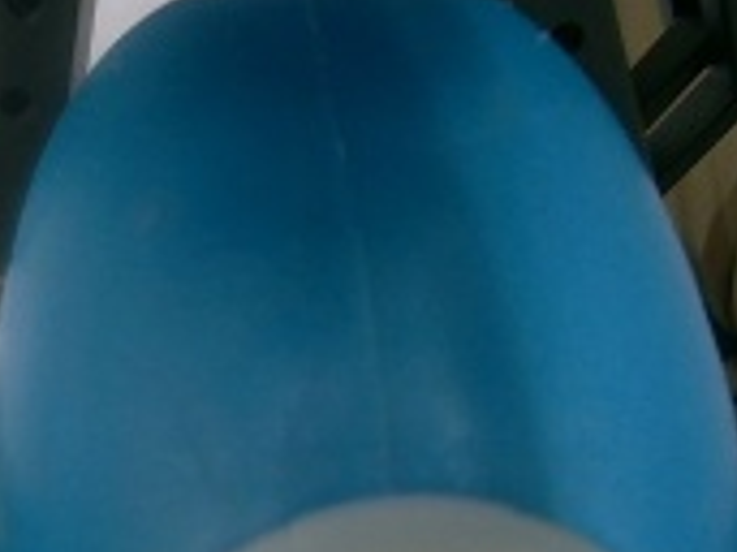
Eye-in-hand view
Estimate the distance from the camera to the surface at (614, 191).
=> The camera is 8 cm from the surface at (614, 191).
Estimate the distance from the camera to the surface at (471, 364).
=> The camera is 7 cm from the surface at (471, 364).
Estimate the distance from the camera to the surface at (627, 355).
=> The camera is 7 cm from the surface at (627, 355).
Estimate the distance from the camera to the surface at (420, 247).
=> The camera is 7 cm from the surface at (420, 247).
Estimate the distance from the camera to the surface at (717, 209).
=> The camera is 42 cm from the surface at (717, 209).
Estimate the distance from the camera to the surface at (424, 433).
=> The camera is 7 cm from the surface at (424, 433).
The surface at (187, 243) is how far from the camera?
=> It's 7 cm away.
